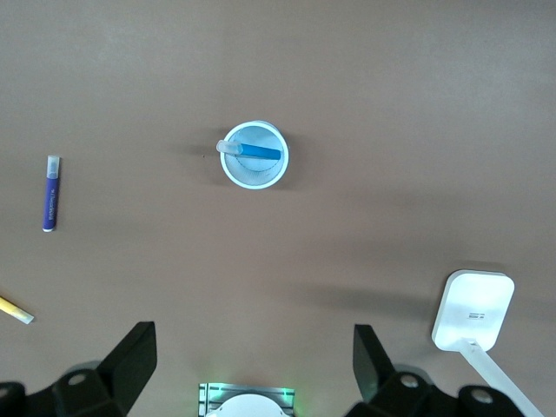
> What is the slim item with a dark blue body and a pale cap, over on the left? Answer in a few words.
A dark blue marker pen
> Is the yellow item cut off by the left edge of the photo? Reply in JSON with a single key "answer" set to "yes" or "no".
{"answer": "yes"}
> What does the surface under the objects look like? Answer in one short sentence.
It is a plain, smooth, greyish-brown surface.
> What distance separates pixel (x=394, y=45) from the camera?
Around 49.4 cm.
